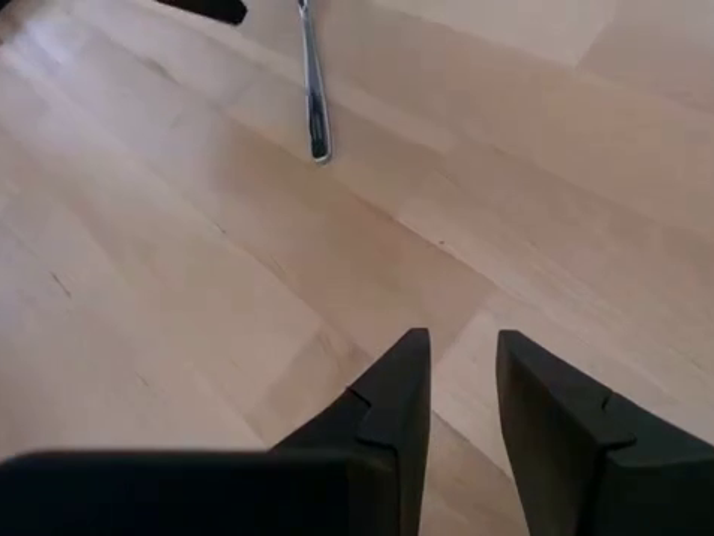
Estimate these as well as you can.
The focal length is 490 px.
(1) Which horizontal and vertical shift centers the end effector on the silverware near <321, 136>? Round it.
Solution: 2 inches to the left; 1 inch up.
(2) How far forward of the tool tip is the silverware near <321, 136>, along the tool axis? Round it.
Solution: 6 inches.
